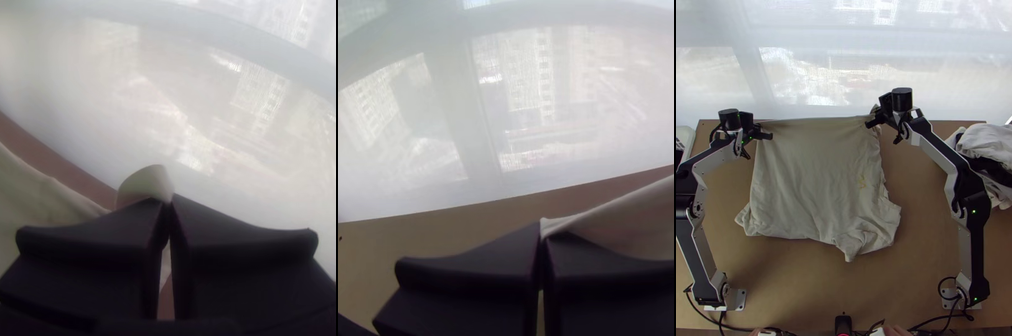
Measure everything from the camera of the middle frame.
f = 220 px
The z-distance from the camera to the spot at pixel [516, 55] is 12.4 inches.
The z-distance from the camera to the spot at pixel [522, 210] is 7.7 inches.
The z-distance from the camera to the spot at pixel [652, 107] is 14.0 inches.
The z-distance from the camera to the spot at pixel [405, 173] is 17.5 inches.
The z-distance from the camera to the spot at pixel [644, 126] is 15.1 inches.
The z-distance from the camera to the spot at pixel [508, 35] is 11.6 inches.
